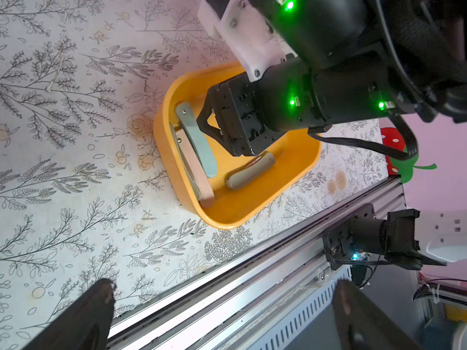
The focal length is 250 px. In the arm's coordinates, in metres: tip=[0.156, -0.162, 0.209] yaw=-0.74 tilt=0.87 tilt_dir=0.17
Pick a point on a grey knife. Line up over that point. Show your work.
Grey knife: pixel (250, 171)
Spot straight below the gripper: (114, 230)
Offset right in the picture: about 0.177 m
Offset up in the picture: about 0.066 m
Picture right, in the arm's axes = (cos(yaw), sin(yaw)) = (cos(-0.74), sin(-0.74)) = (0.738, -0.674)
Picture up, in the arm's axes = (-sin(yaw), cos(yaw)) = (0.674, 0.738)
Move = offset right * picture right + offset up * picture up = 0.177 * (0.738, -0.674) + 0.066 * (0.674, 0.738) = (0.175, -0.071) m
Target = tip + move = (0.156, -0.162) + (0.175, -0.071) = (0.331, -0.233) m
Distance to move = sqrt(0.175^2 + (-0.071)^2) = 0.189 m
Lined up before the move (within 0.02 m)? 0.189 >= 0.02, so no
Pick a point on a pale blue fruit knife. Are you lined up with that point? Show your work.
Pale blue fruit knife: pixel (196, 141)
Spot straight below the gripper: (114, 230)
Offset right in the picture: about 0.086 m
Offset up in the picture: about 0.097 m
Picture right, in the arm's axes = (cos(yaw), sin(yaw)) = (cos(-0.74), sin(-0.74)) = (0.738, -0.674)
Picture up, in the arm's axes = (-sin(yaw), cos(yaw)) = (0.674, 0.738)
Move = offset right * picture right + offset up * picture up = 0.086 * (0.738, -0.674) + 0.097 * (0.674, 0.738) = (0.129, 0.014) m
Target = tip + move = (0.156, -0.162) + (0.129, 0.014) = (0.285, -0.148) m
Distance to move = sqrt(0.129^2 + 0.014^2) = 0.130 m
Lined up (within 0.02 m)? 0.130 >= 0.02, so no
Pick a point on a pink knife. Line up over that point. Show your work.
Pink knife: pixel (201, 182)
Spot straight below the gripper: (114, 230)
Offset right in the picture: about 0.094 m
Offset up in the picture: about 0.048 m
Picture right, in the arm's axes = (cos(yaw), sin(yaw)) = (cos(-0.74), sin(-0.74)) = (0.738, -0.674)
Picture up, in the arm's axes = (-sin(yaw), cos(yaw)) = (0.674, 0.738)
Move = offset right * picture right + offset up * picture up = 0.094 * (0.738, -0.674) + 0.048 * (0.674, 0.738) = (0.102, -0.028) m
Target = tip + move = (0.156, -0.162) + (0.102, -0.028) = (0.258, -0.190) m
Distance to move = sqrt(0.102^2 + (-0.028)^2) = 0.106 m
Lined up before the move (within 0.02 m)? 0.106 >= 0.02, so no
